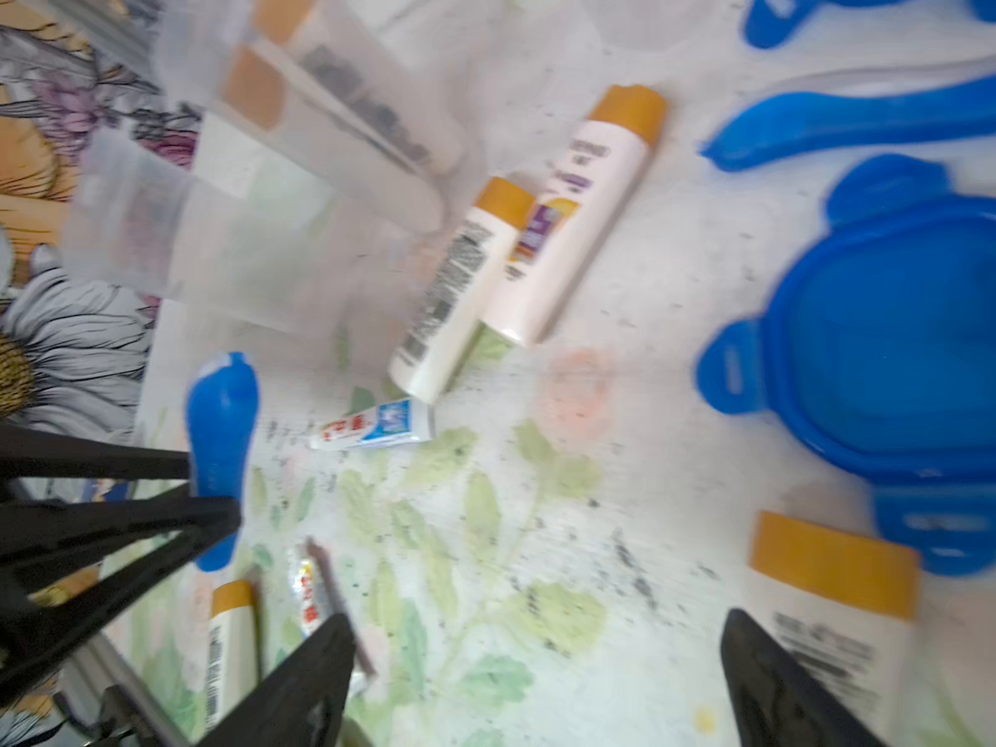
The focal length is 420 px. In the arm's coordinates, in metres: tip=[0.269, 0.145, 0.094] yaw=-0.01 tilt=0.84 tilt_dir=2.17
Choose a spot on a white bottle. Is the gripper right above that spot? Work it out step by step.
White bottle: pixel (614, 141)
Going straight down, the gripper lands at: (658, 564)
Gap right in the picture ≈ -0.005 m
Gap up in the picture ≈ 0.169 m
Picture right, in the arm's axes = (cos(yaw), sin(yaw)) = (cos(-0.01), sin(-0.01)) = (1.000, -0.010)
Picture up, in the arm's axes = (-sin(yaw), cos(yaw)) = (0.010, 1.000)
Move = gap right × picture right + gap up × picture up = -0.005 × (1.000, -0.010) + 0.169 × (0.010, 1.000) = (-0.003, 0.169) m
Goal = tip + move = (0.269, 0.145) + (-0.003, 0.169) = (0.266, 0.314) m
Length of the move = √((-0.003)² + 0.169²) = 0.169 m
Lined up (within 0.02 m)? 0.169 ≥ 0.02, so no
